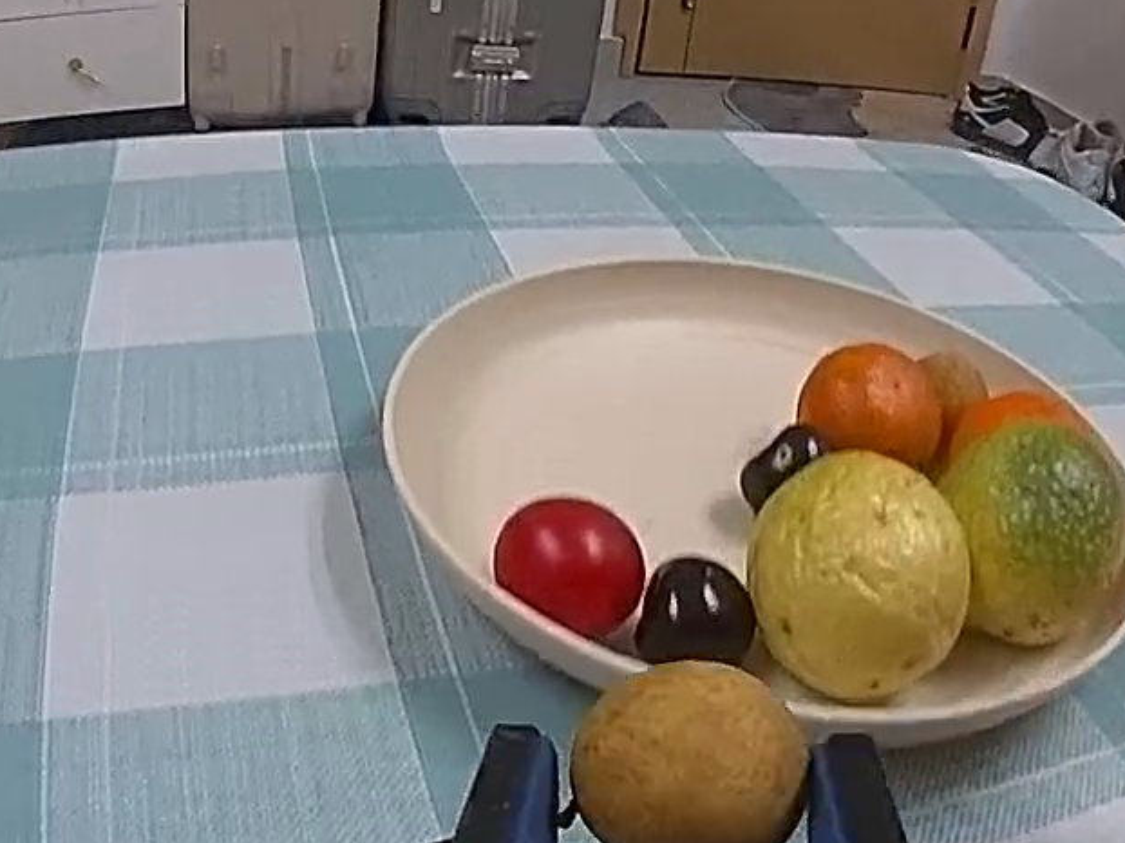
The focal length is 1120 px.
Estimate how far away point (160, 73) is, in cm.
145.4
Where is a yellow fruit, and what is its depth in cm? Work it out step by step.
Position in the image: (858, 568)
Opposite edges: (792, 482), (925, 674)
Span in the image = √((925 − 792)² + (674 − 482)²) = 234 px
Physical span ≈ 4.7 cm
Depth = focal length × physical span / span in the image = 1120 × 4.7 / 234 = 22.5 cm
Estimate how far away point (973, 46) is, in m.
2.50
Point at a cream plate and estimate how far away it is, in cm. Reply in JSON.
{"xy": [626, 389], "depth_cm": 32.5}
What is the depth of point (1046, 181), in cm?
59.5
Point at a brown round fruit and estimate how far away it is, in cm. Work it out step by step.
Position in the image: (688, 764)
Opposite edges: (572, 771), (805, 771)
Span in the image = 805 − 572 = 233 px
Physical span ≈ 2.5 cm
Depth = focal length × physical span / span in the image = 1120 × 2.5 / 233 = 12.0 cm
